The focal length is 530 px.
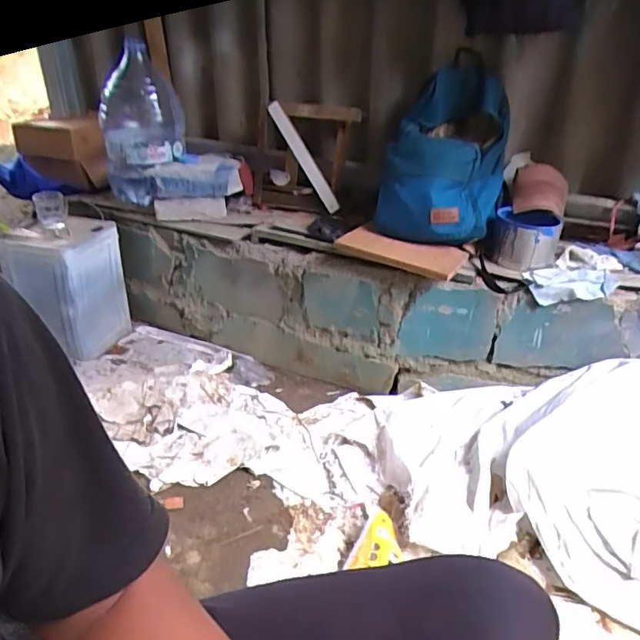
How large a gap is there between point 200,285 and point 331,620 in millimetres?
1220

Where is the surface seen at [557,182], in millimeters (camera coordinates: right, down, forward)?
(612, -354, 1374)

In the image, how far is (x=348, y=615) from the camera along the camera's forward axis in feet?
1.340

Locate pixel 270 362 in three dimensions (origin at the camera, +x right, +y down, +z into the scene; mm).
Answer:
(-142, 123, 1528)

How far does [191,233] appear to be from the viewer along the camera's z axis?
150.5 centimetres

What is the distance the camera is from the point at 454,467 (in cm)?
118.8

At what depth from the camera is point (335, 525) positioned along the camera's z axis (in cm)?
107.0

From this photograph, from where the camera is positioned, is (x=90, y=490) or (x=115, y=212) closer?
(x=90, y=490)

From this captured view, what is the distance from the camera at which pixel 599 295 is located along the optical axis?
1.235m

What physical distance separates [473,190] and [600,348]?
51.0cm

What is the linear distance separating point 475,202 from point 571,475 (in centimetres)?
72.2

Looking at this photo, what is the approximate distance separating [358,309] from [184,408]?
0.506m

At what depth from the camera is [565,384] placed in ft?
4.154

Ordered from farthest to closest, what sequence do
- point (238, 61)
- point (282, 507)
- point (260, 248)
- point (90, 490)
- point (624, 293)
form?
point (238, 61) > point (260, 248) > point (624, 293) > point (282, 507) > point (90, 490)

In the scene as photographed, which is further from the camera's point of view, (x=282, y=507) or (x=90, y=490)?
(x=282, y=507)

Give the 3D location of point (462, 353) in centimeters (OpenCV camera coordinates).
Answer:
(36.2, 8.5, 134.9)

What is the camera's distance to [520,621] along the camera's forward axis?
384mm

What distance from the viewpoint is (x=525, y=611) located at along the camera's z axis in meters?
0.392

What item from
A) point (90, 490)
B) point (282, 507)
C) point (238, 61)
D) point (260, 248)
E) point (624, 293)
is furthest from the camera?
point (238, 61)

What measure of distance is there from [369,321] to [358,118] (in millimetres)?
562

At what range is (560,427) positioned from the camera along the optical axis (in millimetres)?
1144

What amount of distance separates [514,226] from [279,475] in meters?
0.808

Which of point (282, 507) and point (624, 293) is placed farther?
point (624, 293)
